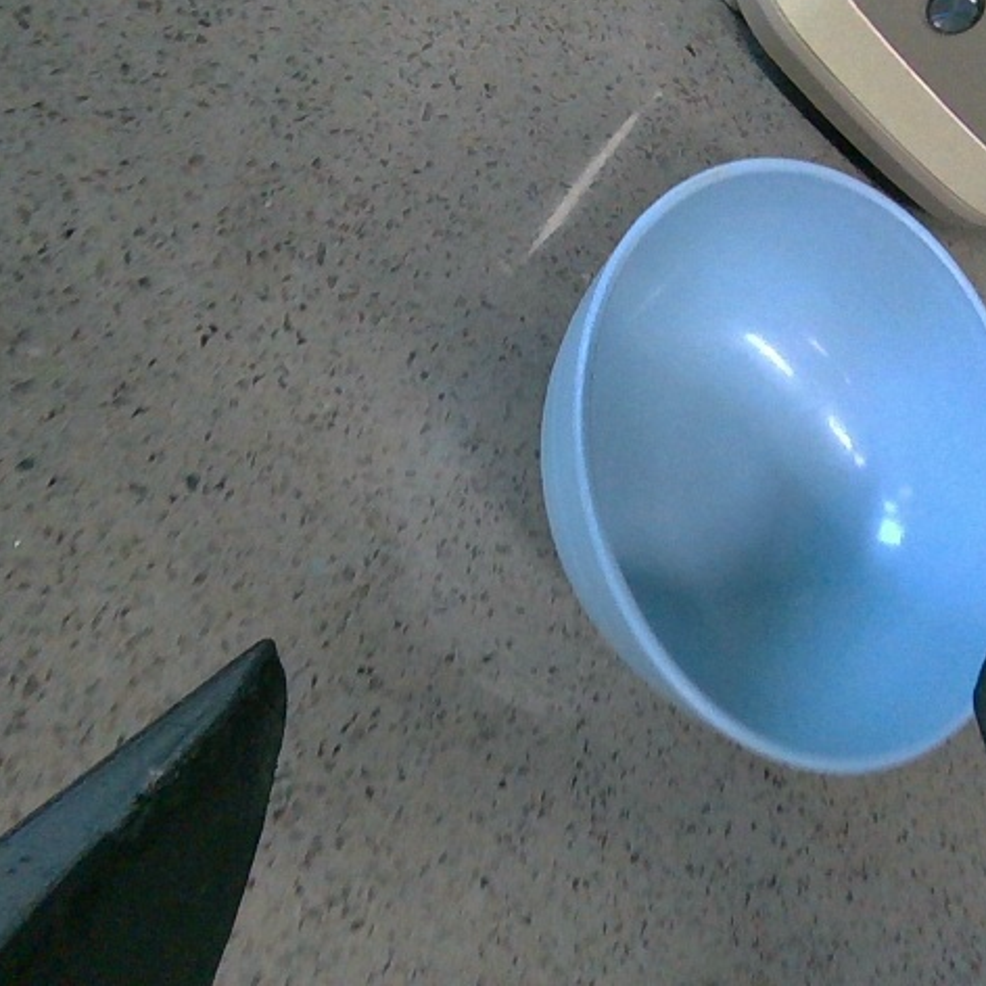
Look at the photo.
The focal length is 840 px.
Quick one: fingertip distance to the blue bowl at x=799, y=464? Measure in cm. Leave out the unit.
14.6
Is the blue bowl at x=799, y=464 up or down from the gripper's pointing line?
down
